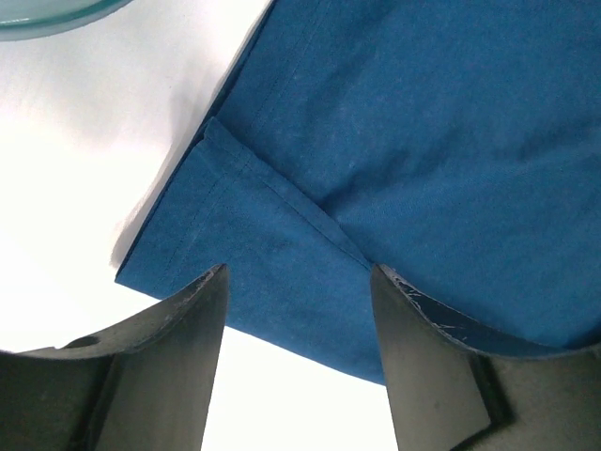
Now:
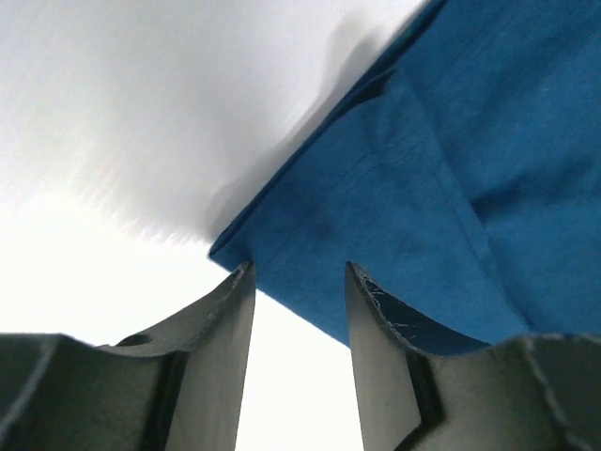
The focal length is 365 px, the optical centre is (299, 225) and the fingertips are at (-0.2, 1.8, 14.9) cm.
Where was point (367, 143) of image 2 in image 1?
[210, 173]
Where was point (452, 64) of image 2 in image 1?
[263, 105]
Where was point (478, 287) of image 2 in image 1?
[342, 264]
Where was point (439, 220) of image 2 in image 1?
[287, 219]
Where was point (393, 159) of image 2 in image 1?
[230, 181]
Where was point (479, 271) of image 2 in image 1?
[338, 251]
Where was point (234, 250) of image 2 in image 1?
[133, 271]
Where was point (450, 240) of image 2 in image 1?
[302, 232]
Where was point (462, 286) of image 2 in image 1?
[330, 267]
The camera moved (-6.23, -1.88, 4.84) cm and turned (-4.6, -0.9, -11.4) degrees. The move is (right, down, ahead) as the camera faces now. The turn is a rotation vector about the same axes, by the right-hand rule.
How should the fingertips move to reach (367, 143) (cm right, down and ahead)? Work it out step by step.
In image 1: (210, 173)
Lens distortion: small
Corrected for the turn = (210, 173) rotated by (4.6, 0.9, 11.4) degrees = (230, 127)
Disparity in x = 230 - 367 = -137 px
Pixels from centre = 230 - 299 = -69 px
Depth = (focal length · move right - pixels from centre · move ahead) / disparity = (365 · (-6.23) - (-69) · 4.84) / (-137) = (-2273.95 - (-333.96)) / (-137) = -1939.99 / (-137) = 14.2 cm
Right of the camera = (x - centre x) · depth / focal length = (367 - 299) · 14.2 / 365 = 2.6 cm
Down from the camera = (y - centre y) · depth / focal length = (143 - 225) · 14.2 / 365 = -3.2 cm
Offset = (right, down, depth) - fingertips = (2.6, -3.2, 14.2) - (-0.2, 1.8, 14.9) = (2.8, -5.0, -0.7) cm
Between the fingers? no
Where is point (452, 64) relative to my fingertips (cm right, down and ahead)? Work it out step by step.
In image 1: (263, 105)
Lens distortion: small
Corrected for the turn = (263, 105) rotated by (4.6, 0.9, 11.4) degrees = (296, 67)
Disparity in x = 296 - 452 = -156 px
Pixels from centre = 296 - 299 = -3 px
Depth = (focal length · move right - pixels from centre · move ahead) / disparity = (365 · (-6.23) - (-3) · 4.84) / (-156) = (-2273.95 - (-14.52)) / (-156) = -2259.43 / (-156) = 14.5 cm
Right of the camera ≈ 6.2 cm
Down from the camera ≈ -6.5 cm
Offset = (right, down, depth) - fingertips = (6.2, -6.5, 14.5) - (-0.2, 1.8, 14.9) = (6.4, -8.3, -0.4) cm
Between the fingers? no
